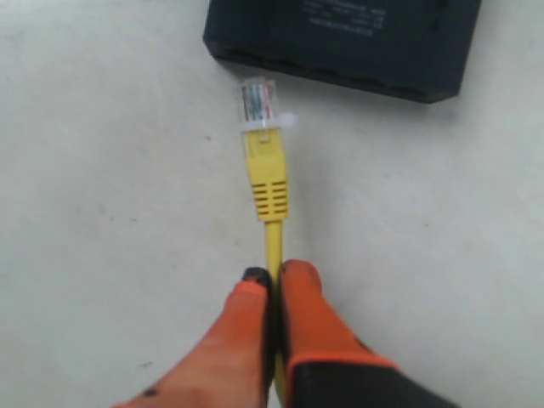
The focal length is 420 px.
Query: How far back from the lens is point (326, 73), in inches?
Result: 5.6 in from the camera.
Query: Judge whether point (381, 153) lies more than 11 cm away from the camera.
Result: yes
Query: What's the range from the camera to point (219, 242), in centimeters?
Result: Depth: 16.1 cm.
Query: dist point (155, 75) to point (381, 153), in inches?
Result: Around 3.6 in.
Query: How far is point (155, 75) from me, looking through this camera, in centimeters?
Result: Looks like 15.7 cm.
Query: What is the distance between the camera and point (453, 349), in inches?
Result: The depth is 6.5 in.
